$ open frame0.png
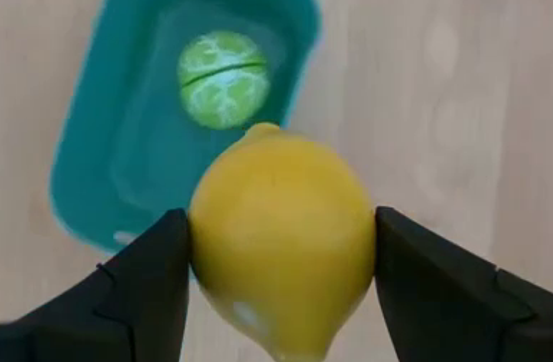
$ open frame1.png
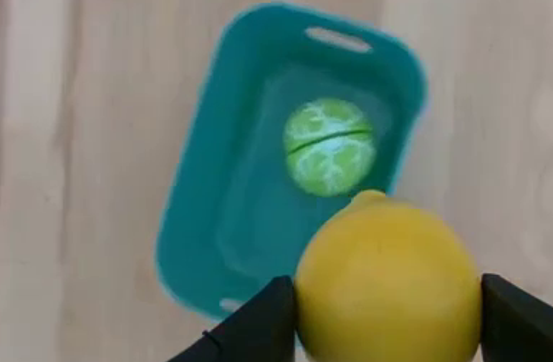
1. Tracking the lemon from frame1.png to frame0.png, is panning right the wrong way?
Yes.
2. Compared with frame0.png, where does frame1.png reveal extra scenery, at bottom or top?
Top.
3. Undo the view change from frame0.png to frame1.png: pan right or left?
Right.
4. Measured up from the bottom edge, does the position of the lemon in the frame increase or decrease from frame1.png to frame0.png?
Increase.
